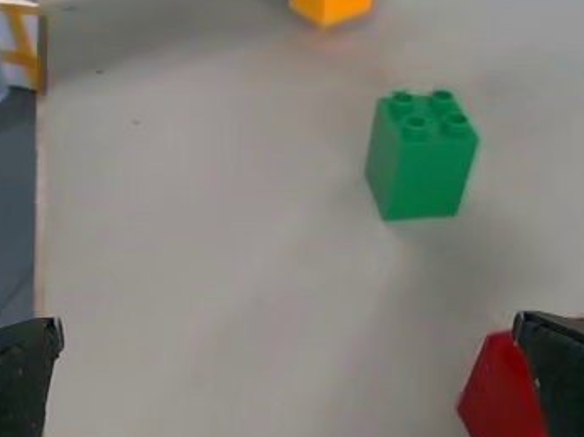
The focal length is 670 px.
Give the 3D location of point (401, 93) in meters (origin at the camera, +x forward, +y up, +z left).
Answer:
(0.258, 0.047, -0.041)

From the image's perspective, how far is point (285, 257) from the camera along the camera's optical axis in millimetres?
247

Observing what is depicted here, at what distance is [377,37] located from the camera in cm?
36.9

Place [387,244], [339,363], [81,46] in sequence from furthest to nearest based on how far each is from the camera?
[81,46] → [387,244] → [339,363]

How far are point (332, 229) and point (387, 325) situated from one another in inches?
1.96

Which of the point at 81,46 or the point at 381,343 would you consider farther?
the point at 81,46

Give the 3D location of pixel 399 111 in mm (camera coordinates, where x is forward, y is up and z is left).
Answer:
(252, 39, -39)

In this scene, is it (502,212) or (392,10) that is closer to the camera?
(502,212)

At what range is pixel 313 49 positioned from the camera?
0.357m

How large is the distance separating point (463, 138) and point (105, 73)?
0.184m

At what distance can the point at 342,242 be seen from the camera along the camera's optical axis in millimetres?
254

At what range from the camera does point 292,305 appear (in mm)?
230

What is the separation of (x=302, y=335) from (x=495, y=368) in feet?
0.219

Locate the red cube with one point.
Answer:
[510,419]

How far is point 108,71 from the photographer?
33.7 cm

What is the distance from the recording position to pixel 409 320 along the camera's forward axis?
0.227 meters

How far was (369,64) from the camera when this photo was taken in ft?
1.139

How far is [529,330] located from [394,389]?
0.114 m
